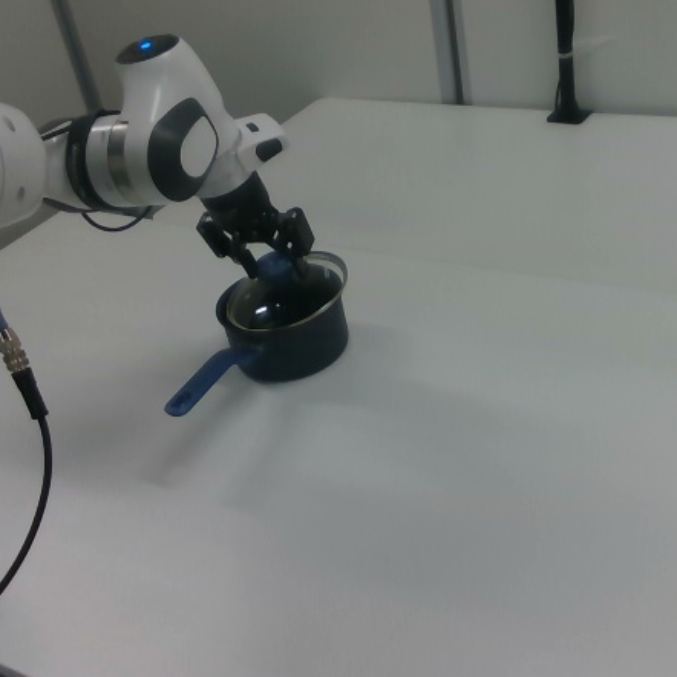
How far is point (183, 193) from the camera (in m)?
0.962
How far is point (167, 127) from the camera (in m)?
0.936
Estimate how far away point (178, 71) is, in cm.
96.4
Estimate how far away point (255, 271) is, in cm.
123.6
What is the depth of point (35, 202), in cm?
76.4
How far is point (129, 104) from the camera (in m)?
0.945
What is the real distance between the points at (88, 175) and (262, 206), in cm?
22.5
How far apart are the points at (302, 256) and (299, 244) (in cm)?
4.1
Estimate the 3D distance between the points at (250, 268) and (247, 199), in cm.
15.1
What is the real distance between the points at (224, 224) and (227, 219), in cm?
1.1
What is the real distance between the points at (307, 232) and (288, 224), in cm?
4.1
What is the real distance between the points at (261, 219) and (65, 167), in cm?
25.0
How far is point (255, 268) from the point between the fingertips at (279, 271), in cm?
3.6
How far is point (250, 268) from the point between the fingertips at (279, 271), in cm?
3.8
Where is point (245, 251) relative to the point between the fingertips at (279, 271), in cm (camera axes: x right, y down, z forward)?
-4.2, -2.6, -1.0
